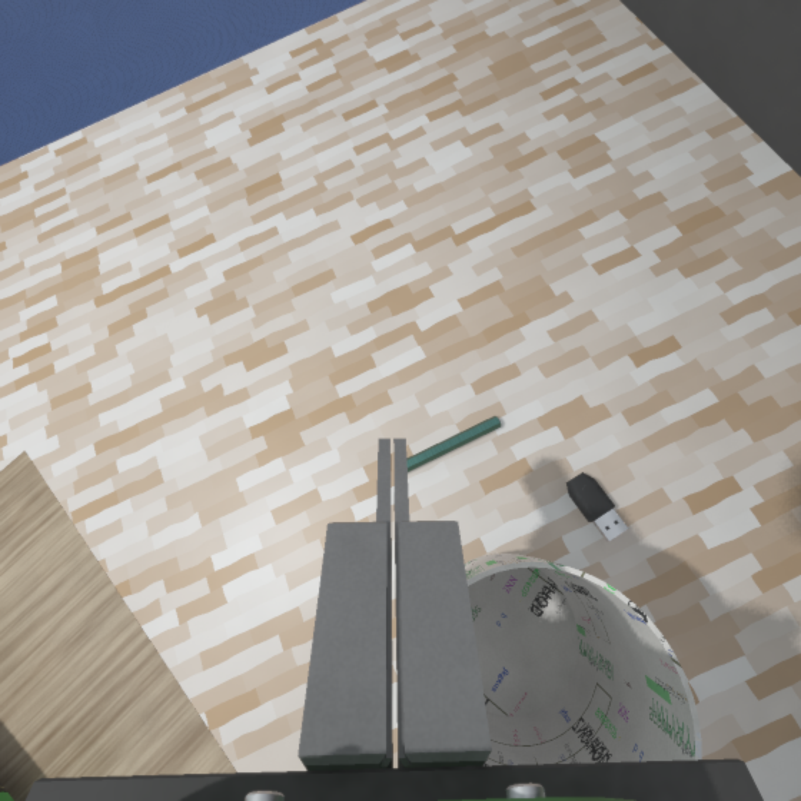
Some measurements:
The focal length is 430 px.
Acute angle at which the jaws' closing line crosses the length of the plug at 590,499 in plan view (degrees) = 60°
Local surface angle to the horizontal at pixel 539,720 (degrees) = 86°
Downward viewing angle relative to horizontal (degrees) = 72°
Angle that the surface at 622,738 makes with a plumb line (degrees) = 1°
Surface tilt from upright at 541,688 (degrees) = 90°
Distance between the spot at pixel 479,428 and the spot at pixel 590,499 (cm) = 6.6 cm
